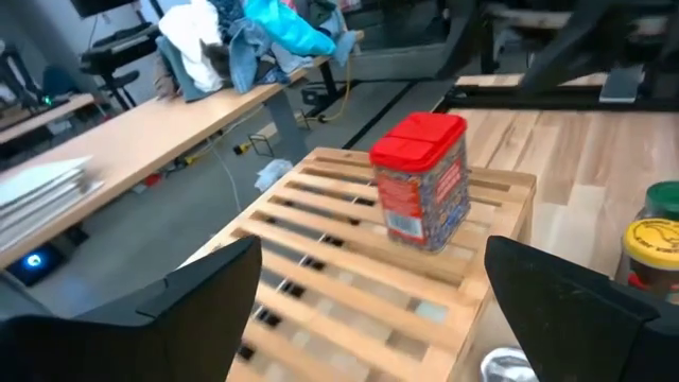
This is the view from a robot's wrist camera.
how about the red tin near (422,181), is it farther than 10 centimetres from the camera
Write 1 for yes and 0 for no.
1
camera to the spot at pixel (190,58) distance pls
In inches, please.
47.1 inches
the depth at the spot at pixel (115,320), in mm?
56 millimetres
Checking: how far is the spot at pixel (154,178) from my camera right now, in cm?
262.5 centimetres
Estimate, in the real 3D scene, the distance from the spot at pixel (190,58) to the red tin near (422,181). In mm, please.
1234 millimetres
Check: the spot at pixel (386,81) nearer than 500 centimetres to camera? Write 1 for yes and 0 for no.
1
